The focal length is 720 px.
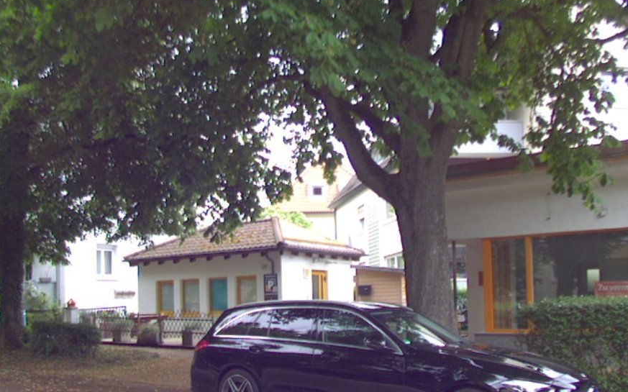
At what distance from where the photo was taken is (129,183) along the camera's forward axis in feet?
52.0

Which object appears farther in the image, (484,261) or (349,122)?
(484,261)

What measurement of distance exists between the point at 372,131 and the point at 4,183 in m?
9.03

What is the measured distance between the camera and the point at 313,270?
22320 mm

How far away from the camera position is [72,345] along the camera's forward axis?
14.9 m

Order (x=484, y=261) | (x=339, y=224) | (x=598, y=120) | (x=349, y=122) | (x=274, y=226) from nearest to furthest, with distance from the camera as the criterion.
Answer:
(x=598, y=120) → (x=349, y=122) → (x=484, y=261) → (x=274, y=226) → (x=339, y=224)

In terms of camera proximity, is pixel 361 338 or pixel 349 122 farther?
pixel 349 122

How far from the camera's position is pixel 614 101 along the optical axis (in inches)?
380

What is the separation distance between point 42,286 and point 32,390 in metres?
15.9

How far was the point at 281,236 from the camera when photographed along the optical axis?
2140cm

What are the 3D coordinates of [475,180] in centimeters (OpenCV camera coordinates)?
(324, -28, 1512)

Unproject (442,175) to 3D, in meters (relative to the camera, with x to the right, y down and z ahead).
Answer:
(1.77, -0.26, 10.34)

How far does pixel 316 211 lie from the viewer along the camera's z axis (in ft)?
162

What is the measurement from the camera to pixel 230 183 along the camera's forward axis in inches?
658

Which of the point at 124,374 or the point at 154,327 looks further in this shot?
the point at 154,327

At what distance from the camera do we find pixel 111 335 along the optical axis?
67.6 ft

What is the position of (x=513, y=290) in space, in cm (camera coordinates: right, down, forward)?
(448, 209, 1659)

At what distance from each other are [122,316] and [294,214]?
26.6 metres

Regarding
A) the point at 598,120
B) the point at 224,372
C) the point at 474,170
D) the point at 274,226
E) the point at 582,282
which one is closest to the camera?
the point at 224,372

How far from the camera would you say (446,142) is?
10.3 meters

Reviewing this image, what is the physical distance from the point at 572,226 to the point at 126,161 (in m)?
9.68

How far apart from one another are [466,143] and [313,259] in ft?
37.6

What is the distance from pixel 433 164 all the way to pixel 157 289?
15.4 m
